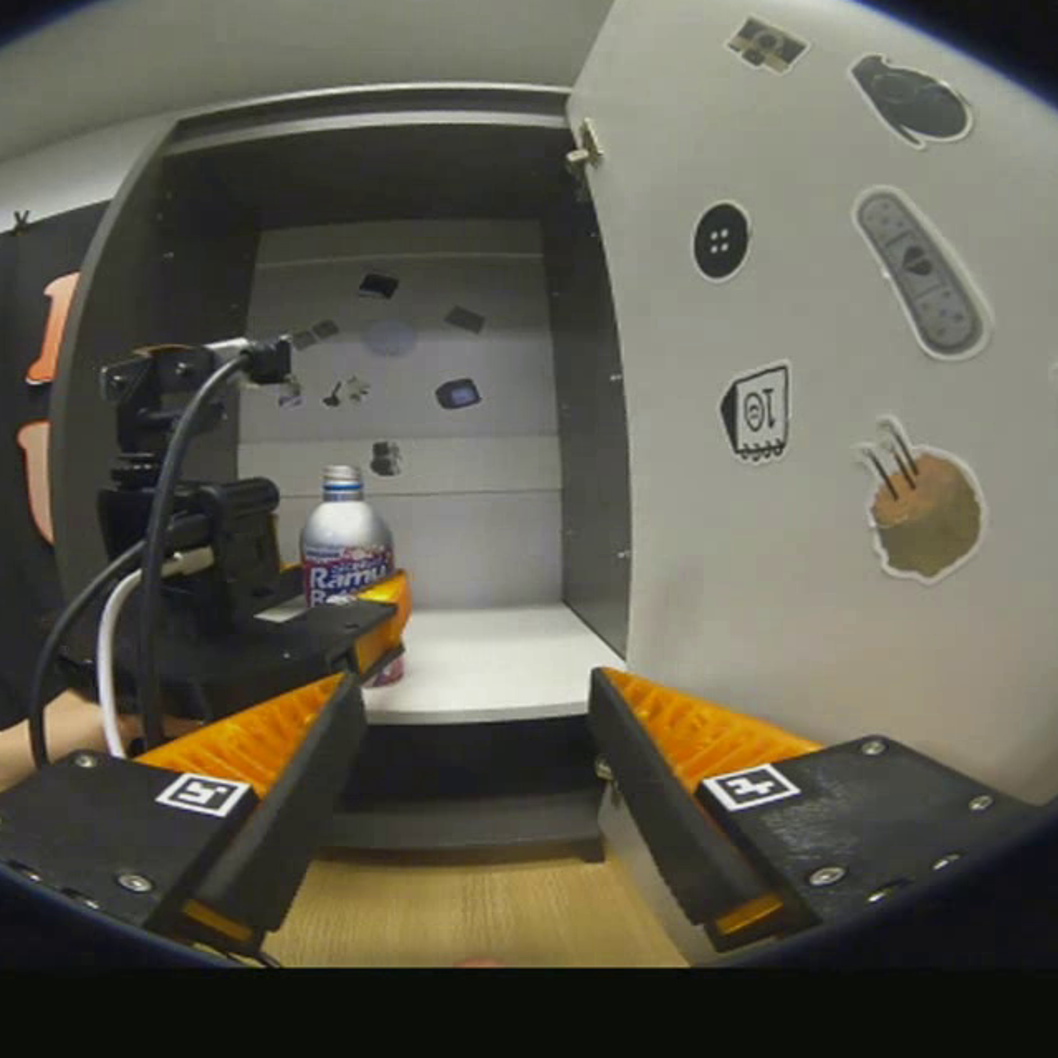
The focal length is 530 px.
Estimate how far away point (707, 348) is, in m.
0.205
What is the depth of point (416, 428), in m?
0.609
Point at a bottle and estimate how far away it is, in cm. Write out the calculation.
Pixel: (343, 530)
Opposite edges: (302, 537), (388, 528)
Span in pixels = √((388 - 302)² + (537 - 528)²) = 86 px
True span ≈ 6.0 cm
Distance from the camera = focal length × true span / span in pixels = 530 × 6.0 / 86 = 37.0 cm
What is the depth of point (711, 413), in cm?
20.6
